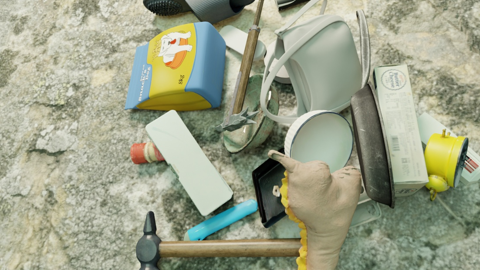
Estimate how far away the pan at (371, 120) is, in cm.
63.5
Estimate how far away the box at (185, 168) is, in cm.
73.1
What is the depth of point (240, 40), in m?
0.836
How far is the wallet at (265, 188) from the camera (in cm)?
69.1
